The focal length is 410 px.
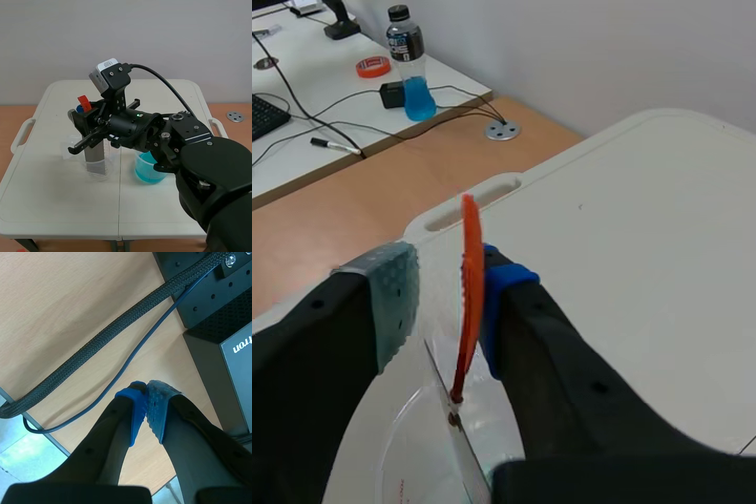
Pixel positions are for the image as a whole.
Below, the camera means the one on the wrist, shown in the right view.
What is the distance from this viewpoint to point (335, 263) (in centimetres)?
64.0

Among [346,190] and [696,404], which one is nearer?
[696,404]

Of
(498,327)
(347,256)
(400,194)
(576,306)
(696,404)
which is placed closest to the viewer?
(498,327)

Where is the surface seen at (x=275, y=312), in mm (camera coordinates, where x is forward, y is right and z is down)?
(309, -178, 47)

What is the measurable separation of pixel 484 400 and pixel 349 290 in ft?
0.63

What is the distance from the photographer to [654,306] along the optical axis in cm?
30.1

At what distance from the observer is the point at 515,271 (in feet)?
0.35

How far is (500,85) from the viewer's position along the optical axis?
0.95 metres

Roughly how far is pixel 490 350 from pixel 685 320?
0.738 ft

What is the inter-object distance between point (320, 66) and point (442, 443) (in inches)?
46.82

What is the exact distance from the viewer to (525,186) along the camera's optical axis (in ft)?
1.28

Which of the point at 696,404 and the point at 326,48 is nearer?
the point at 696,404

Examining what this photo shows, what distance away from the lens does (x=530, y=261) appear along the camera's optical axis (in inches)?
13.18

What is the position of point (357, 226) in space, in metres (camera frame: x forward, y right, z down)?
(0.693, -0.252, -0.044)

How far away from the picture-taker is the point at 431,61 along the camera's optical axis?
1.08m

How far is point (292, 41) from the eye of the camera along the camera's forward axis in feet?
4.19

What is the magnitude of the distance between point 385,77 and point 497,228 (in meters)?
0.86
